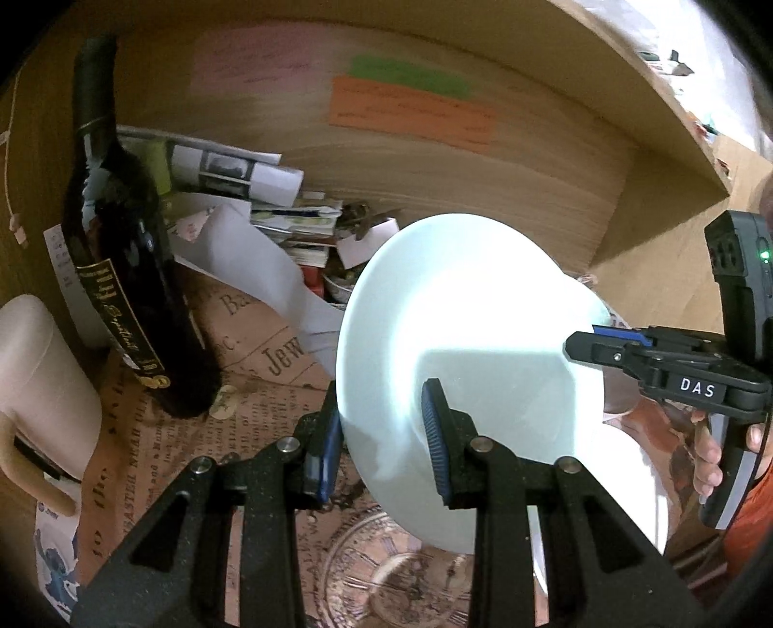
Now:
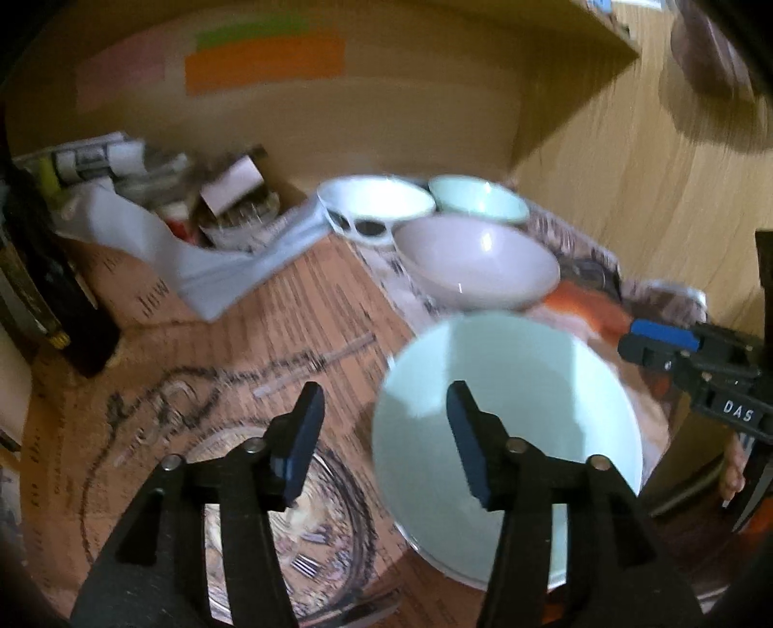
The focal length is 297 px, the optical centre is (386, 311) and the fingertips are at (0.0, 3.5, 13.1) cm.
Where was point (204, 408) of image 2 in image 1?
[356, 489]
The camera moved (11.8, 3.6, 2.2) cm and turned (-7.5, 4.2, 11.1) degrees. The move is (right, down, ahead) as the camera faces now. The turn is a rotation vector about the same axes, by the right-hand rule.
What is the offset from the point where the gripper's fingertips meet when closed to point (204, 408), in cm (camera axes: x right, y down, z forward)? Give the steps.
Same point in image 1: (356, 489)
Lens distortion: too large to triangulate
Depth ≈ 17.7 cm
Right of the camera ≈ -13.2 cm
Down from the camera ≈ 7.0 cm
From the fingertips = (right, down, depth) − fingertips = (-13.2, 7.0, 17.7) − (0.0, 3.5, 13.1) = (-13.2, 3.5, 4.6) cm
Is that point where the fingertips would close? no
